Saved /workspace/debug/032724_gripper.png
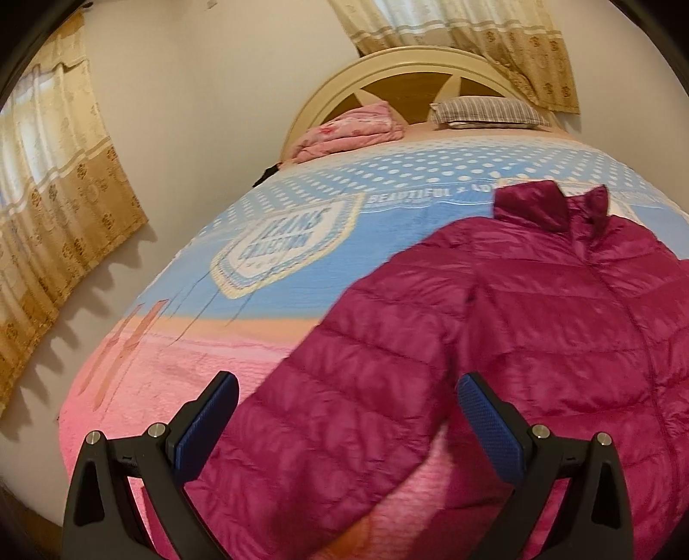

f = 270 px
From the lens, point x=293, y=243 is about 18.8 in away.
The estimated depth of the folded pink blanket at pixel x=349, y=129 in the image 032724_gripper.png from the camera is 42.9 in.
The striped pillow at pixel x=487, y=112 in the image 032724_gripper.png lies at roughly 36.7 in from the camera.
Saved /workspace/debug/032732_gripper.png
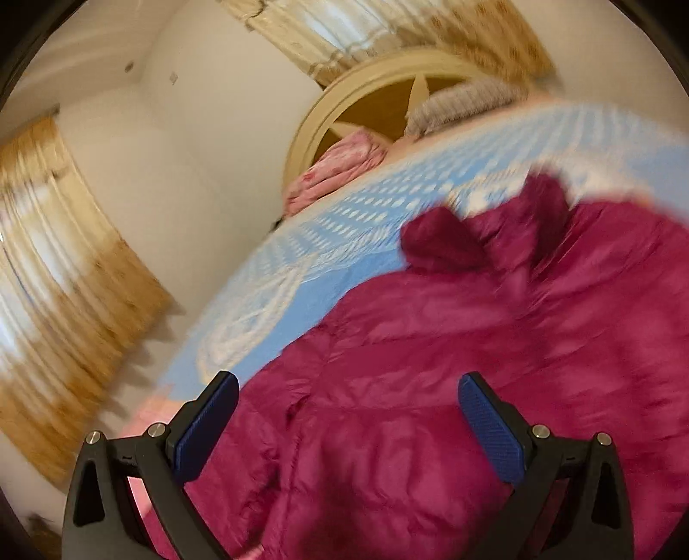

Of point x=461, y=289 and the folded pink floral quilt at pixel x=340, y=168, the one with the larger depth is the folded pink floral quilt at pixel x=340, y=168.
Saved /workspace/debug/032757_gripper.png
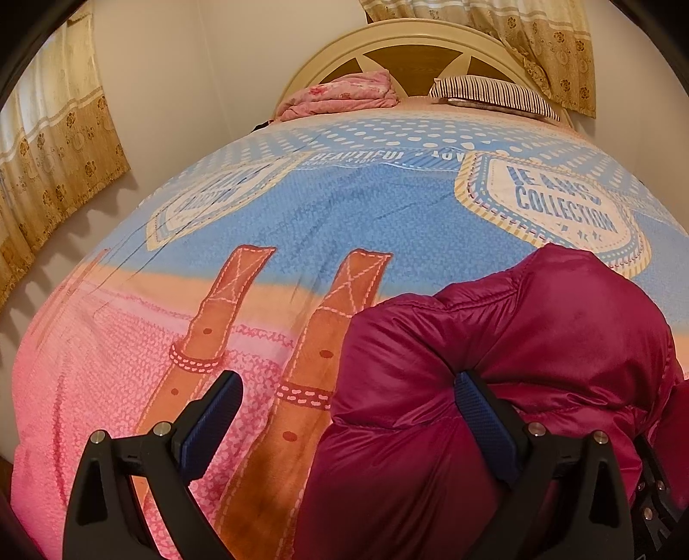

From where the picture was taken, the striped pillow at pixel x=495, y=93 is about 30.9 in away.
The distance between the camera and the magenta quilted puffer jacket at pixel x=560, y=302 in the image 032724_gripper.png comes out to 6.9 in.
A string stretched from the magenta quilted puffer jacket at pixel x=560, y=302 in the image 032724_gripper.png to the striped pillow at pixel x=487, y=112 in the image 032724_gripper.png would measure 50.4 in.
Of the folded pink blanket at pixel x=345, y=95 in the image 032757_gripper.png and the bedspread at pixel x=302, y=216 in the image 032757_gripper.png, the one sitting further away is the folded pink blanket.
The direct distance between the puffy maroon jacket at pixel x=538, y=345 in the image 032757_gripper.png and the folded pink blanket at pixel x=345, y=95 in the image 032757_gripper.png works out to 49.2 in.
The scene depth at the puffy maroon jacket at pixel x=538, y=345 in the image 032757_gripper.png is 3.1 in.
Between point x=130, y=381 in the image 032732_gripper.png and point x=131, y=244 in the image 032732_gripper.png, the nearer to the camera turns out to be point x=130, y=381 in the image 032732_gripper.png.
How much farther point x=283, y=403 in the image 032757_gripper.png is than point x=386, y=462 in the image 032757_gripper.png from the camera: 2.1 in.
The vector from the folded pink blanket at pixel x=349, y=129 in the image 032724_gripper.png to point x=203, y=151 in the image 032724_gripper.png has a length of 47.9 in.
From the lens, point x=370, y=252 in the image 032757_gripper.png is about 8.7 in away.
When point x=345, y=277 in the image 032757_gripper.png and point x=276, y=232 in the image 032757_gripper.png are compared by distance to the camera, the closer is point x=345, y=277 in the image 032757_gripper.png.
